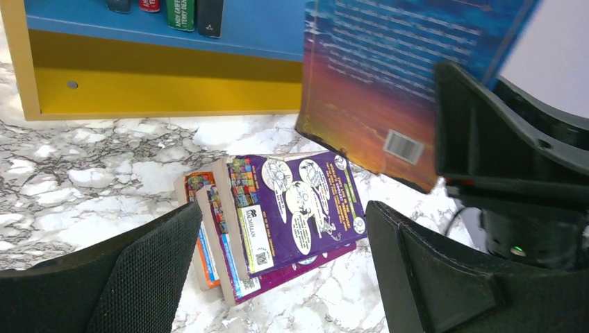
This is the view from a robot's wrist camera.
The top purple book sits 14 inches from the camera.
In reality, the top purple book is 5 inches wide.
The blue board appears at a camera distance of 14 inches.
